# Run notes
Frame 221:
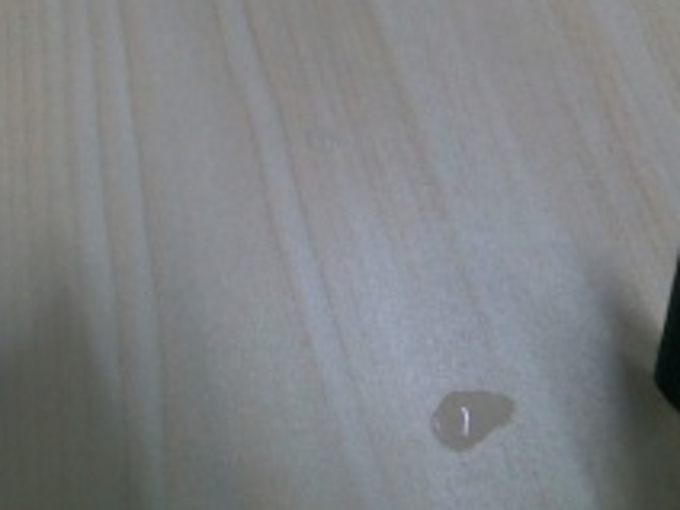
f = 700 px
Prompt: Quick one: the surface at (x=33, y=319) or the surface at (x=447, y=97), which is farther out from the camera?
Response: the surface at (x=447, y=97)

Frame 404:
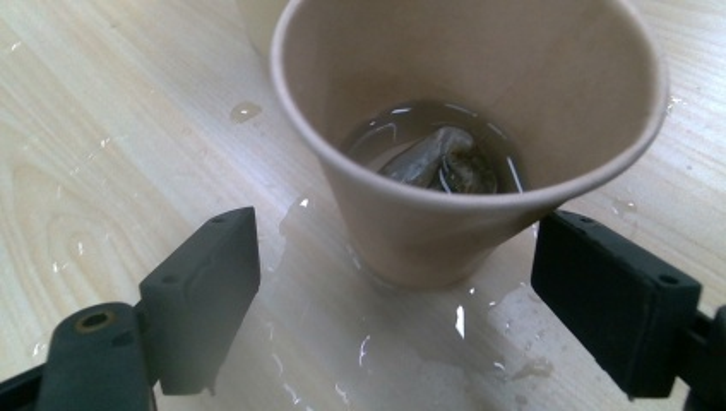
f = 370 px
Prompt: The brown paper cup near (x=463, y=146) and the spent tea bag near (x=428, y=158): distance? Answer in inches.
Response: ~0.5 inches

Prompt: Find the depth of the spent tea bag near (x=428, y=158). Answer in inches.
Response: ~4.5 inches

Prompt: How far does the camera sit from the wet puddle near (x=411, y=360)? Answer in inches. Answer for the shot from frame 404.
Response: ~4.7 inches

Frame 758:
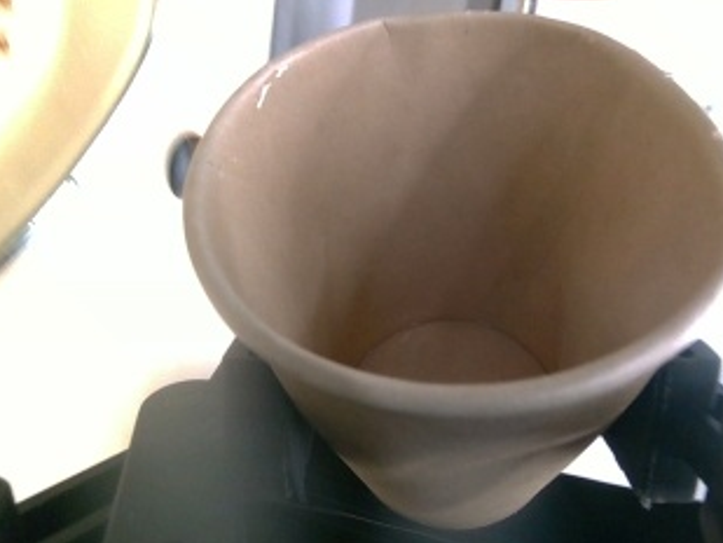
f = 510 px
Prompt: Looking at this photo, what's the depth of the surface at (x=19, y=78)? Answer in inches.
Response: ~5.7 inches

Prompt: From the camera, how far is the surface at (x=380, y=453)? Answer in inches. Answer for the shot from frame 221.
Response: ~3.7 inches

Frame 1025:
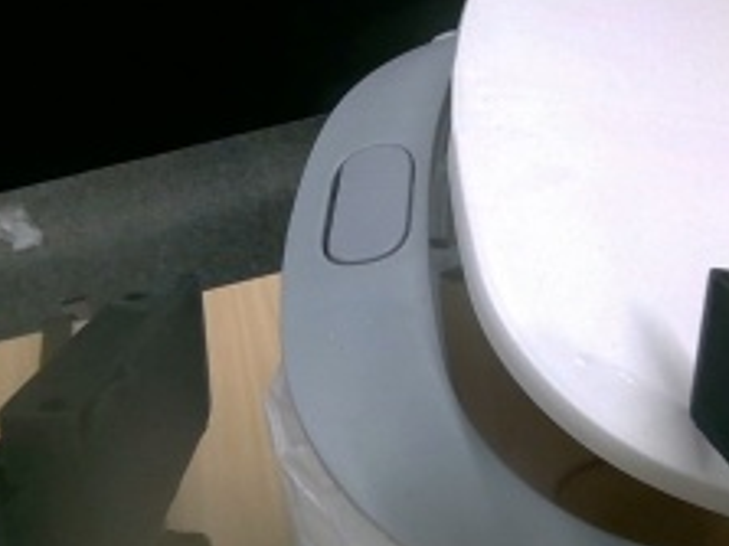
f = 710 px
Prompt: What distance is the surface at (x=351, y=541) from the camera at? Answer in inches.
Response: ~5.4 inches

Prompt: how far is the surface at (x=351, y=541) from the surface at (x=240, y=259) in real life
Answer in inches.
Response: ~51.4 inches

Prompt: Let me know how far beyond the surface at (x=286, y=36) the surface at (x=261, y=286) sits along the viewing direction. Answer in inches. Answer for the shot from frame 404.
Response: ~2.3 inches

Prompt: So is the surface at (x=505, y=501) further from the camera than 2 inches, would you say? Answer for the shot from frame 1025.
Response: yes

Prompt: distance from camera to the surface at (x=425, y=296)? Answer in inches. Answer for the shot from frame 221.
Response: ~4.1 inches

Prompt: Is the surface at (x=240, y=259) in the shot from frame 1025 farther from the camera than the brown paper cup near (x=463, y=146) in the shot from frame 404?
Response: yes

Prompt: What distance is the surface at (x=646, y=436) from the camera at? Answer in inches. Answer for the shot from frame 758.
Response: ~2.9 inches

